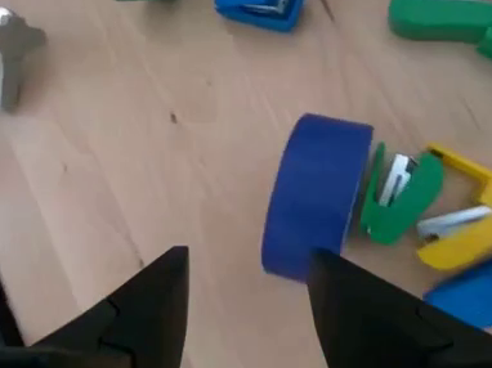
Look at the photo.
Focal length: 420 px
Centering the tool tip on the green stapler at x=399, y=197 calls for a sideways translation of 6.0 centimetres right.
The axial distance from the jaws to the green stapler at x=399, y=197 is 5.3 centimetres.
